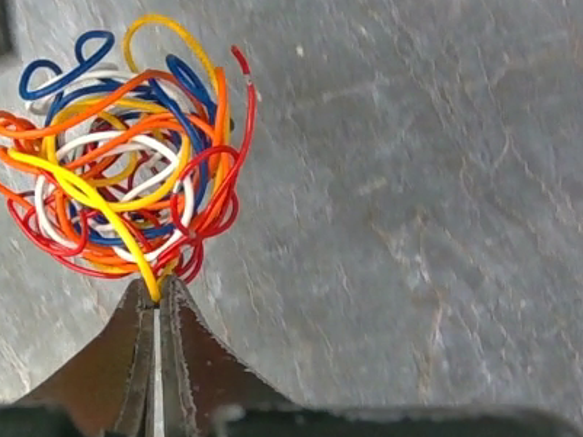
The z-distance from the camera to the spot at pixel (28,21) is 27.4 cm.
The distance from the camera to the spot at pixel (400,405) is 28.0 cm.
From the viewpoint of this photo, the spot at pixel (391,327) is 27.2 cm away.
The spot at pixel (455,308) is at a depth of 27.3 cm.
